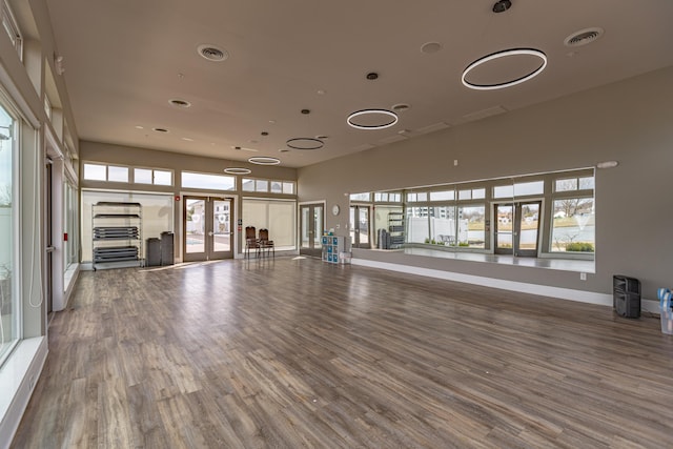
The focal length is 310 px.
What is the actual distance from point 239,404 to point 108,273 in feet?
25.4

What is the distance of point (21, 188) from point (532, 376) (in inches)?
190

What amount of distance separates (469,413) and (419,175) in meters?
6.58

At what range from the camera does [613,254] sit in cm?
511

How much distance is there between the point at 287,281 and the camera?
712cm

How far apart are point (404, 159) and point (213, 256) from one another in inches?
285

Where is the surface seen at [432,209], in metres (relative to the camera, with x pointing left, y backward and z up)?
(-2.49, -8.09, 0.38)

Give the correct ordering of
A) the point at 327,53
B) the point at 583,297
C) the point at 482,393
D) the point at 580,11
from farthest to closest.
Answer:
1. the point at 583,297
2. the point at 327,53
3. the point at 580,11
4. the point at 482,393

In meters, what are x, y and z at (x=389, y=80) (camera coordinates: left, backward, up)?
(-0.85, -5.03, 2.31)

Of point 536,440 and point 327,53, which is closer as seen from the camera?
point 536,440

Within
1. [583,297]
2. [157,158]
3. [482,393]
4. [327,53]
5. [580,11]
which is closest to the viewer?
[482,393]

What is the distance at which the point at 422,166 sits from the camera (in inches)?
316

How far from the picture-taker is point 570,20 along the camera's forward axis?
3504mm

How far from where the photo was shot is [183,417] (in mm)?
2145

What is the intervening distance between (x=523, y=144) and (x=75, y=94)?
841cm

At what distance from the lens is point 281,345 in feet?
11.2

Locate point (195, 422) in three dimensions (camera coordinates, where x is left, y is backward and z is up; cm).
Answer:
(95, -210, -133)

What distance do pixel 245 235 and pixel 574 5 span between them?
10507 mm

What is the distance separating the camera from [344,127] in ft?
24.5

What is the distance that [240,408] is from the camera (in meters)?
2.27

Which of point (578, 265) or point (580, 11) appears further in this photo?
point (578, 265)

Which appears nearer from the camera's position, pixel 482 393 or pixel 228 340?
pixel 482 393

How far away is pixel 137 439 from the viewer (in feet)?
6.33
